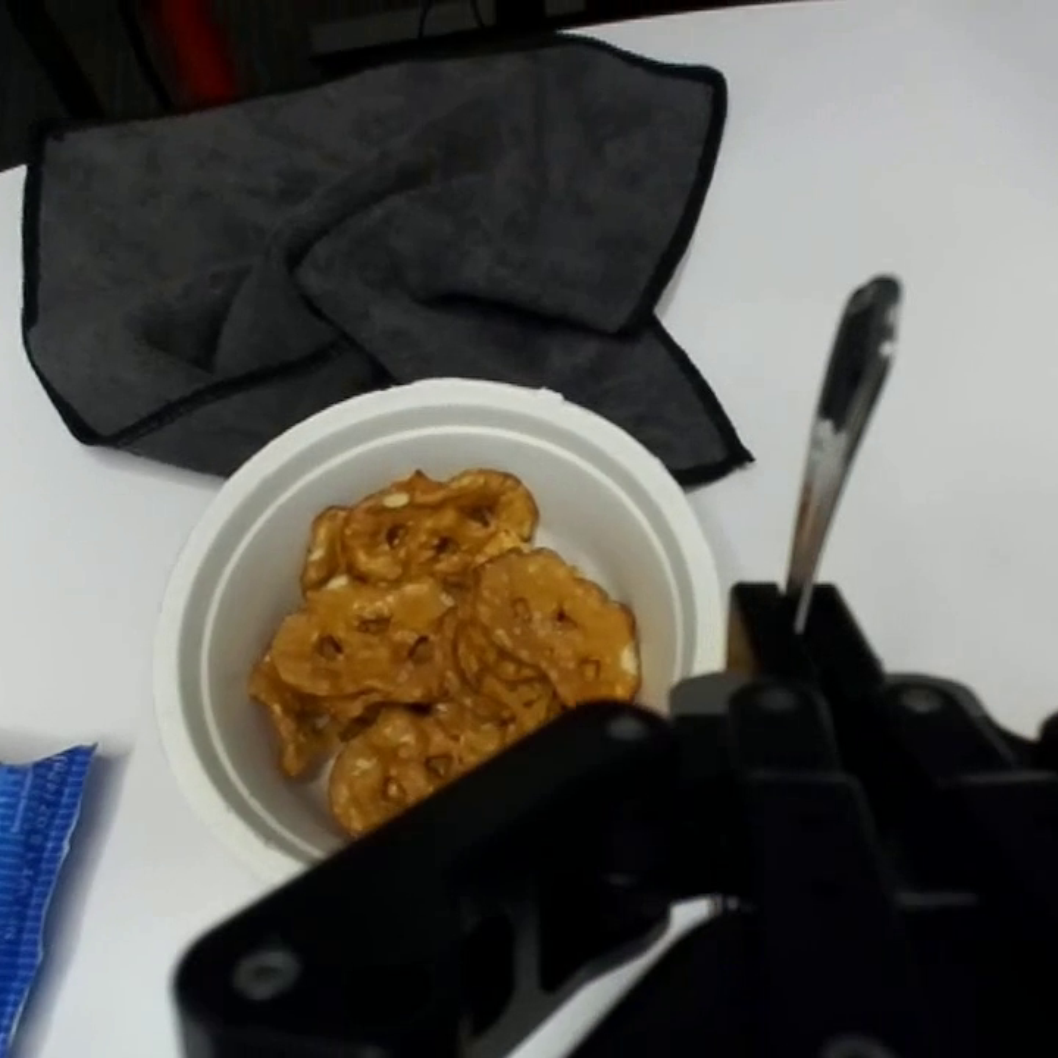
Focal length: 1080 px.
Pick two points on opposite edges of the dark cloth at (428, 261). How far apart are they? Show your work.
True size ≈ 25.9 cm
Opposite edges: (22, 261), (679, 261)
Size in the image = 679 - 22 = 657 px
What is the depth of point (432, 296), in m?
0.392
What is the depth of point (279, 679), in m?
0.318
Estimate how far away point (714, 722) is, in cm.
13.1
